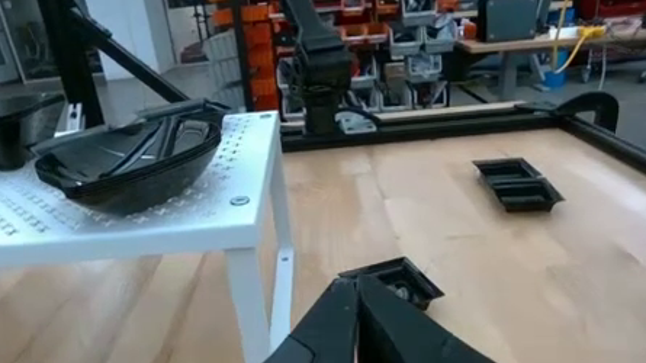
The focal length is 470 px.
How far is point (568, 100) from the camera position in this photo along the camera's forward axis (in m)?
0.73

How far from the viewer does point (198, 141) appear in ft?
0.79

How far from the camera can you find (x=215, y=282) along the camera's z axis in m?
0.41

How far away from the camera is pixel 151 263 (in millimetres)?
452

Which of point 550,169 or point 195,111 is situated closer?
point 195,111

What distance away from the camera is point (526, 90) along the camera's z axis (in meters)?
3.24

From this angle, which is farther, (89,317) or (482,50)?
(482,50)

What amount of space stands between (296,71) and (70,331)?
1.582 feet

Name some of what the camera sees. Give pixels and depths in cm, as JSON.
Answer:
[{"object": "rounded plate", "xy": [132, 157], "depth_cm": 22.4}]

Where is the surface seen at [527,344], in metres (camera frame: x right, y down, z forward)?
(0.137, 0.110, 0.312)

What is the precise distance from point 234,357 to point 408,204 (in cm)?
28.4

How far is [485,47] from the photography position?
2229mm

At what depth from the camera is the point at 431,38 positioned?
2257 millimetres

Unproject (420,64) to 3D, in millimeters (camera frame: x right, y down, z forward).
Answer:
(468, -562, 2339)

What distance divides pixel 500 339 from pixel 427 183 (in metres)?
0.28

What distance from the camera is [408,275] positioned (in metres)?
0.38

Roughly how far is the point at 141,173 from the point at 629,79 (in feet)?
16.53

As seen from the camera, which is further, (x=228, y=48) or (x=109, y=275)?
(x=228, y=48)
